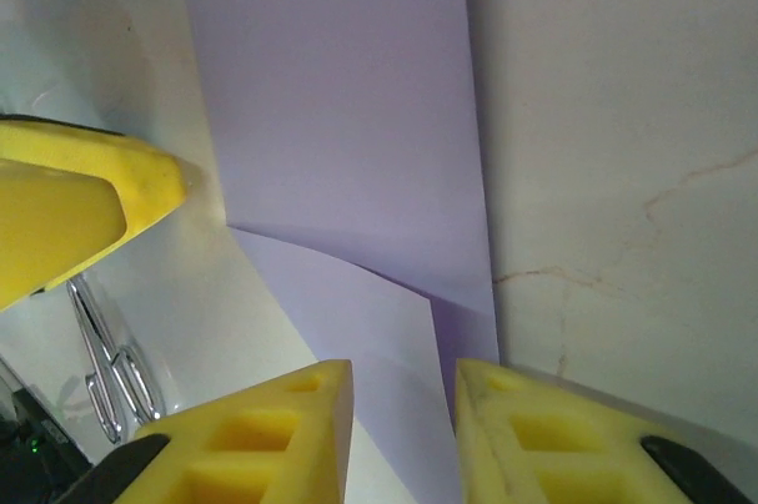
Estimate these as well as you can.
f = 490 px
> Figure out the three-component gripper-frame offset to the pale lilac paper plane located at (329, 14). Answer in cm.
Left: 1.8 centimeters, up: 6.1 centimeters and forward: 5.4 centimeters
